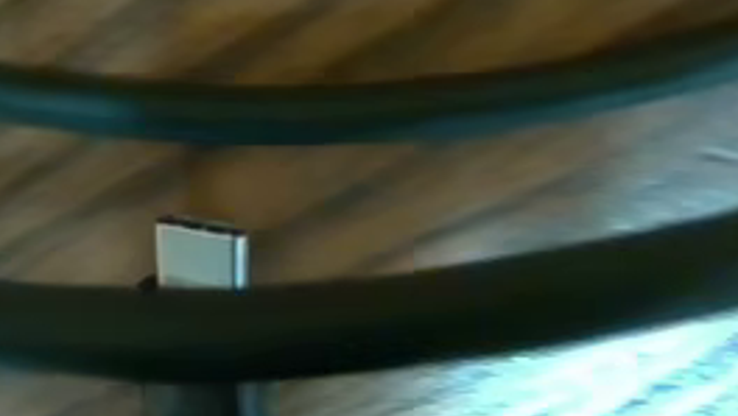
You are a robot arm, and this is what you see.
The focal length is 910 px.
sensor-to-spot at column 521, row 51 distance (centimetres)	7
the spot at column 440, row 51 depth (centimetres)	7
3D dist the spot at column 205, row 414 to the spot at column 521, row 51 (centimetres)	4
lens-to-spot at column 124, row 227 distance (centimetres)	8
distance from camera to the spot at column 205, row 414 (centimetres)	8
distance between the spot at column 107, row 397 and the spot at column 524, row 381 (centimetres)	4
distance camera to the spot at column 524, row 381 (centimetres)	9
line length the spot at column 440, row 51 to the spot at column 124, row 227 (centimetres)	3
